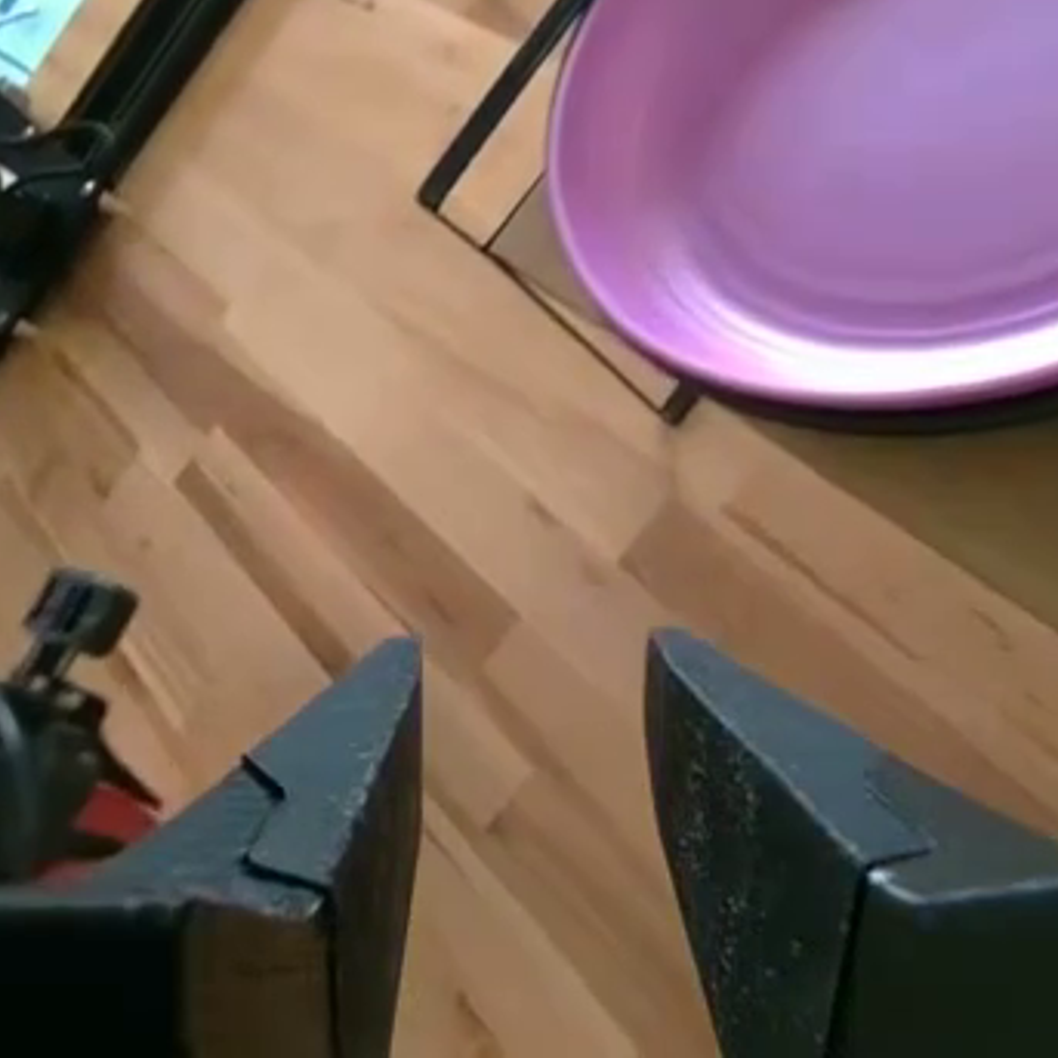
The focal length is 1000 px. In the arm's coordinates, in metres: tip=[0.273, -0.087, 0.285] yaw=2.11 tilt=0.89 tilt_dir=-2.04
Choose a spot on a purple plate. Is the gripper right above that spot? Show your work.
Purple plate: pixel (945, 168)
Going straight down, the gripper lands at: (940, 813)
Gap right in the image: about 0.046 m
Gap up in the image: about 0.127 m
Image right, in the arm's axes = (cos(yaw), sin(yaw)) = (cos(2.11), sin(2.11)) = (-0.513, 0.858)
Image up, in the arm's axes = (-sin(yaw), cos(yaw)) = (-0.858, -0.513)
Move = gap right * image right + gap up * image up = 0.046 * (-0.513, 0.858) + 0.127 * (-0.858, -0.513) = (-0.133, -0.026) m
New position = tip + move = (0.273, -0.087) + (-0.133, -0.026) = (0.140, -0.113) m
Length of the move = sqrt((-0.133)^2 + (-0.026)^2) = 0.136 m
Lined up (within 0.02 m)? 0.136 >= 0.02, so no
